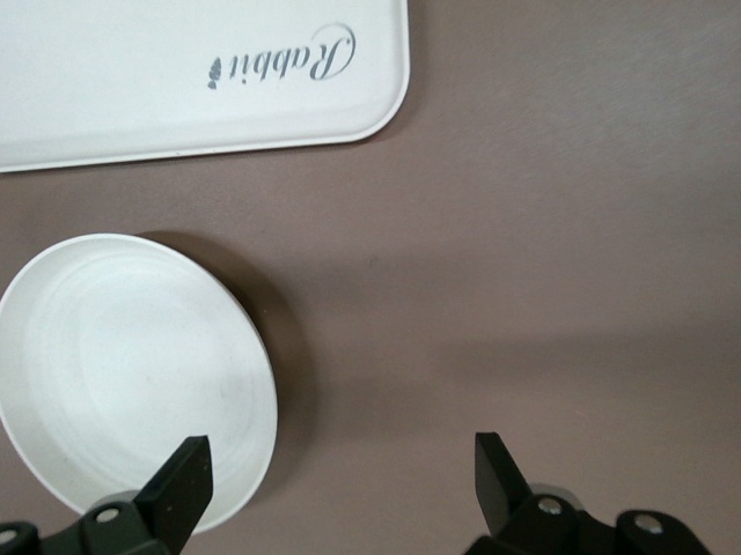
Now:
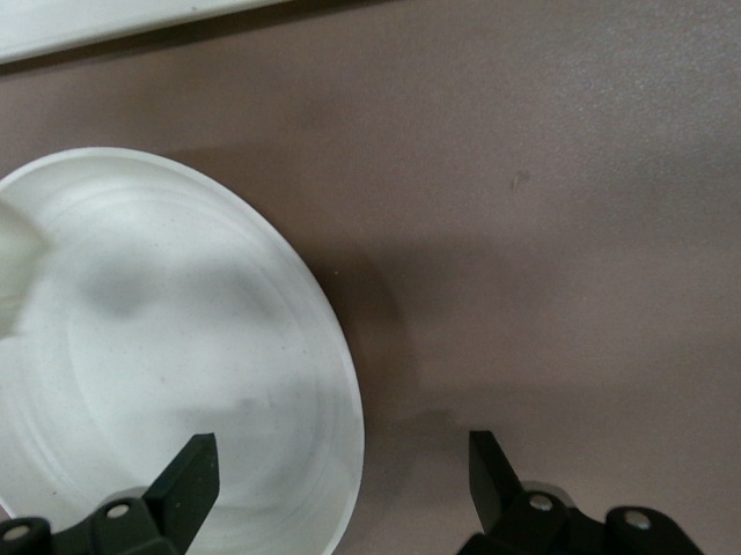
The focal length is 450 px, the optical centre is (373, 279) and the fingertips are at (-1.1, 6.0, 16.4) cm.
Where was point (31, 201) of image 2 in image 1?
[53, 267]
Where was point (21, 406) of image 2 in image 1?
[42, 398]
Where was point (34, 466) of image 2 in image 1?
[51, 440]
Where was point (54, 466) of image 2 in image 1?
[66, 441]
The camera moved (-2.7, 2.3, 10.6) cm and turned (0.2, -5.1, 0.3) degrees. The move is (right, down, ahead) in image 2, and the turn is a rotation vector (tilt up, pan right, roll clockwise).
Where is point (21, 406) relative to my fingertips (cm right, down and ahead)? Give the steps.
Same point in image 1: (42, 398)
Lens distortion: small
Without the rotation = (42, 398) rotated by (-0.2, 5.1, -0.3) degrees = (100, 394)
Shift in x = 100 − 21 = 79 px
Pixels from centre = 100 − 373 = -273 px
Depth = (focal length × move right − pixels from centre × move ahead) / shift = (450 × (-2.7) − (-273) × 10.6) / 79 = (-1215 − (-2893.8)) / 79 = 1678.8 / 79 = 21.3 cm
Right of the camera ≈ -16.9 cm
Down from the camera ≈ 6.2 cm
From the fingertips = (right, down, depth) − fingertips = (-16.9, 6.2, 21.3) − (-1.1, 6.0, 16.4) = (-15.8, 0.2, 4.9) cm
Would closing now pinch that exact spot? no
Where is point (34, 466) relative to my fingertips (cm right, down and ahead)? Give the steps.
Same point in image 1: (51, 440)
Lens distortion: small
Without the rotation = (51, 440) rotated by (-0.2, 5.1, -0.3) degrees = (109, 434)
Shift in x = 109 − 34 = 75 px
Pixels from centre = 109 − 373 = -264 px
Depth = (focal length × move right − pixels from centre × move ahead) / shift = (450 × (-2.7) − (-264) × 10.6) / 75 = (-1215 − (-2798.4)) / 75 = 1583.4 / 75 = 21.1 cm
Right of the camera ≈ -16.1 cm
Down from the camera ≈ 8.9 cm
From the fingertips = (right, down, depth) − fingertips = (-16.1, 8.9, 21.1) − (-1.1, 6.0, 16.4) = (-15.0, 2.9, 4.7) cm
Would closing now pinch that exact spot? no
